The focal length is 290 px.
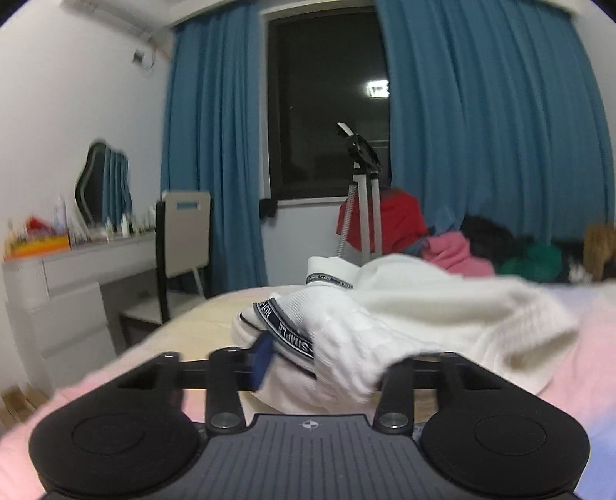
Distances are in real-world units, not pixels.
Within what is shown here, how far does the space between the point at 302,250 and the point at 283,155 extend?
635mm

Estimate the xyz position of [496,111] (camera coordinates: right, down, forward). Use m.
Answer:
(1.037, -0.862, 1.170)

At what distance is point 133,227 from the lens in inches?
58.81

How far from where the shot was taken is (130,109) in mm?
1423

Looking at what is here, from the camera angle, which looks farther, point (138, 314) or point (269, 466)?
point (138, 314)

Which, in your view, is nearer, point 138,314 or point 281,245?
point 138,314

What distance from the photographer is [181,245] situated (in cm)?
120.3

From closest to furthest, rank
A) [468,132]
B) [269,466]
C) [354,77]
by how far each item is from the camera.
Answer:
1. [269,466]
2. [468,132]
3. [354,77]

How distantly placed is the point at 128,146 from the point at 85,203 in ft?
1.667

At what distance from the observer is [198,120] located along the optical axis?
5.590 ft

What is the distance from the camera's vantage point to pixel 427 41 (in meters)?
1.177

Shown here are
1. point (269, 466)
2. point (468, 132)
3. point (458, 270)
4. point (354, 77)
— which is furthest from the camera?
point (354, 77)

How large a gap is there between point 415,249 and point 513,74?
4.154 feet

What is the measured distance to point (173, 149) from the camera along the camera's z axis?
177.5 cm

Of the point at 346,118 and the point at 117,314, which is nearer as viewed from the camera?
the point at 117,314

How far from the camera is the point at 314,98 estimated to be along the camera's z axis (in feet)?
5.308

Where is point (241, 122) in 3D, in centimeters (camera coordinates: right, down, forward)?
(-41.9, -89.4, 158.6)

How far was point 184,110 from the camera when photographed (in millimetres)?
1694

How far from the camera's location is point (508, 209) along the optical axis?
4.183 ft

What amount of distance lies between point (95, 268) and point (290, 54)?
69.19 inches

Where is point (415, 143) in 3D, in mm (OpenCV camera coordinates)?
(564, -657, 1357)

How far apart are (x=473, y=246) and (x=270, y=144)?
4.437ft

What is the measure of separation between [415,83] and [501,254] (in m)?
1.017
